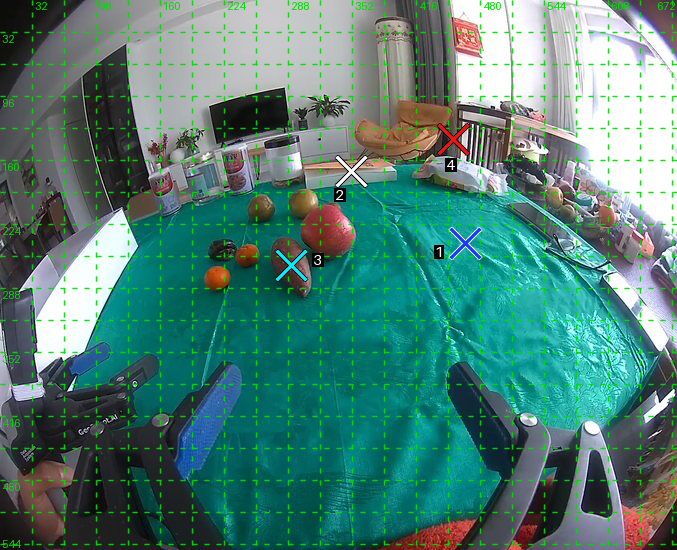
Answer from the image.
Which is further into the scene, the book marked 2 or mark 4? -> mark 4
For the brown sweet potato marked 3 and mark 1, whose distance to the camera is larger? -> mark 1
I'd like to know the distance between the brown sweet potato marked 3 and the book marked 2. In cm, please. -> approximately 35.5cm
